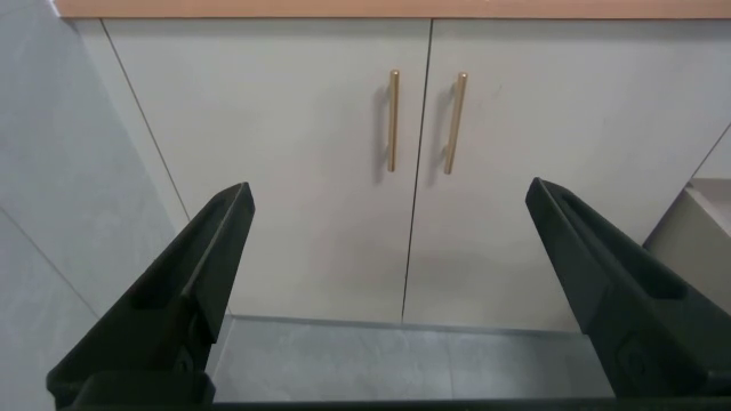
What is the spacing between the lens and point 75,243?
45.1 centimetres

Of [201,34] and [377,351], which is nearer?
[201,34]

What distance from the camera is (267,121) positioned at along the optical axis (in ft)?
1.616

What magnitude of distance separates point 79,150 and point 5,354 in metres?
0.234

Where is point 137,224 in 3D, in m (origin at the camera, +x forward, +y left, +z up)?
(0.562, 0.345, -0.018)

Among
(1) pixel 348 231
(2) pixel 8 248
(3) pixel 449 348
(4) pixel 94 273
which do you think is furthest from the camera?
(3) pixel 449 348

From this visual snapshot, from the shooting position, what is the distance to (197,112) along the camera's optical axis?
49.0cm

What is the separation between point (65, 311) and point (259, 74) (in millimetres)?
371

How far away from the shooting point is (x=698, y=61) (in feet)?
1.305

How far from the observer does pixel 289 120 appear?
489 millimetres

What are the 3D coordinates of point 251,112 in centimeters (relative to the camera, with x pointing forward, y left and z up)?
(48.5, 14.6, 13.2)

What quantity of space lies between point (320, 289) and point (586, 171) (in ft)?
1.678

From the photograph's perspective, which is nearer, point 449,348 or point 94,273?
point 94,273

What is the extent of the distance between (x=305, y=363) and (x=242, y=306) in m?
0.213

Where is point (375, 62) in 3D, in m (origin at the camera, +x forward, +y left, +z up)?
(0.427, -0.014, 0.175)

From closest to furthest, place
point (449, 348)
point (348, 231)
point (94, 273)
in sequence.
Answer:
point (94, 273) < point (348, 231) < point (449, 348)

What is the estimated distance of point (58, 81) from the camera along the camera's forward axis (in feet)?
1.357

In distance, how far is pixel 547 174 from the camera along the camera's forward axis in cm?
51.7

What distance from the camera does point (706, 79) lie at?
0.410 metres

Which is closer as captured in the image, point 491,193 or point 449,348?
point 491,193

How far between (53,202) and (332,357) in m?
0.656

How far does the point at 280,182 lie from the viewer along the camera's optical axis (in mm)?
563

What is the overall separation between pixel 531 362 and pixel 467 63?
734 millimetres
